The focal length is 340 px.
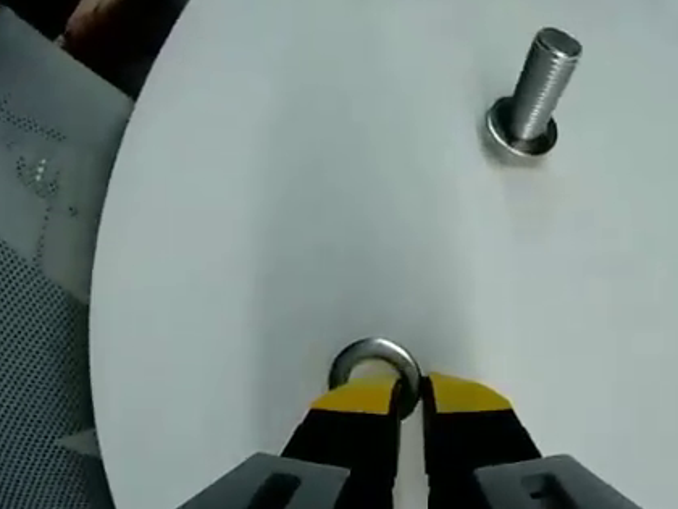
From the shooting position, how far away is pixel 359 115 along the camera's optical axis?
0.165 metres

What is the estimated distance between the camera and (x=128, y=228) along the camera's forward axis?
6.74 inches

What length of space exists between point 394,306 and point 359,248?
0.094 feet

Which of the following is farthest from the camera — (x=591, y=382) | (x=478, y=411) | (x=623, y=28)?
(x=623, y=28)

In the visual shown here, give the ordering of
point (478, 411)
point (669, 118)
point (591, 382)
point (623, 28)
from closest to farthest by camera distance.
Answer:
point (478, 411) < point (591, 382) < point (669, 118) < point (623, 28)

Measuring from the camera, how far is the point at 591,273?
122mm

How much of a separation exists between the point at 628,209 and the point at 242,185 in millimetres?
198

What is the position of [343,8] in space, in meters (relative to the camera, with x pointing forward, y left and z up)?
(0.200, 0.005, 0.175)

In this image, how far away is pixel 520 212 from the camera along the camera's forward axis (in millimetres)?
136

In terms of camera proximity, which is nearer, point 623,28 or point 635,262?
point 635,262

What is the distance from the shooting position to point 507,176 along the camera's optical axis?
142 millimetres

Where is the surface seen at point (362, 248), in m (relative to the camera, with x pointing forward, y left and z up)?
(0.144, -0.010, 0.003)

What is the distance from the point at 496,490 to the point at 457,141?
0.148 meters

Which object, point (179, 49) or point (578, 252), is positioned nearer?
point (578, 252)

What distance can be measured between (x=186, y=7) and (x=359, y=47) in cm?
21.3

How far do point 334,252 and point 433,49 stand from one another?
5.43 inches

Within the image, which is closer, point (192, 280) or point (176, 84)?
point (192, 280)

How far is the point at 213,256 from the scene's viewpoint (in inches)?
6.11

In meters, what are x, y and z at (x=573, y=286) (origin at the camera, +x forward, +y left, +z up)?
(0.122, -0.100, -0.016)

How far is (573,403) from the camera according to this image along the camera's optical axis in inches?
4.25

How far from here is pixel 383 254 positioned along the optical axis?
0.464 feet

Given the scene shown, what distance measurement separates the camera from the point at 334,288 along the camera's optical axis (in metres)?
0.141
